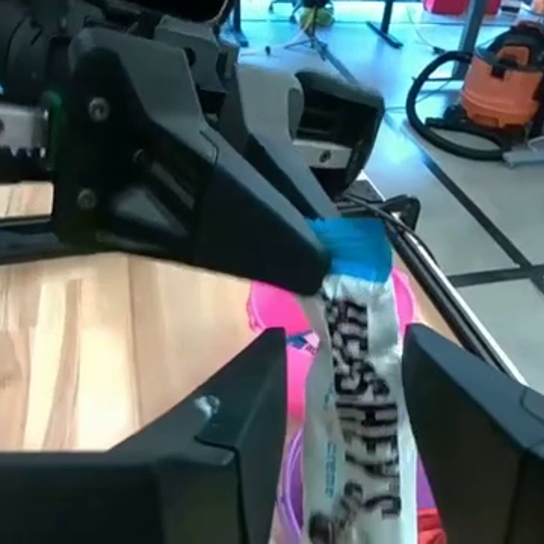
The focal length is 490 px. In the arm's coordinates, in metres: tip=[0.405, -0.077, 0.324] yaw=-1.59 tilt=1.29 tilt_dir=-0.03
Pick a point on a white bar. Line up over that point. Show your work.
White bar: pixel (357, 408)
Going straight down, the gripper lands at: (357, 354)
Offset right in the picture ≈ 0.001 m
Offset up in the picture ≈ -0.007 m
Picture right, in the arm's axes = (cos(yaw), sin(yaw)) = (cos(-1.59), sin(-1.59)) = (-0.019, -1.000)
Picture up, in the arm's axes = (-sin(yaw), cos(yaw)) = (1.000, -0.019)
Move = offset right × picture right + offset up × picture up = 0.001 × (-0.019, -1.000) + (-0.007) × (1.000, -0.019) = (-0.007, -0.001) m
Target = tip + move = (0.405, -0.077) + (-0.007, -0.001) = (0.398, -0.078) m
Length of the move = √((-0.007)² + (-0.001)²) = 0.007 m
Lined up before moving (within 0.02 m)? 0.007 < 0.02, so yes
